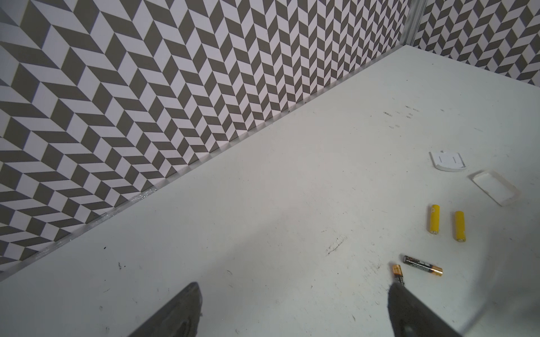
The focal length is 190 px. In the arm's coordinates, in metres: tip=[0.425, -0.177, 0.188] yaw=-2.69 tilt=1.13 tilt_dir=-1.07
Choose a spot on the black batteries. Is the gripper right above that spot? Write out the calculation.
Black batteries: at (422, 264)
Where the gripper would land: (306, 323)
Offset right in the image ≈ 0.154 m
Offset up in the image ≈ 0.056 m
Image right, in the arm's axes = (cos(yaw), sin(yaw)) = (cos(-2.69), sin(-2.69)) = (-0.900, -0.436)
Image up, in the arm's axes = (-sin(yaw), cos(yaw)) = (0.436, -0.900)
Move = offset right × image right + offset up × image up = 0.154 × (-0.900, -0.436) + 0.056 × (0.436, -0.900) = (-0.114, -0.118) m
New position = tip + move = (0.425, -0.177) + (-0.114, -0.118) = (0.311, -0.295) m
Length of the move = √((-0.114)² + (-0.118)²) = 0.164 m
Lined up (within 0.02 m)? 0.164 ≥ 0.02, so no
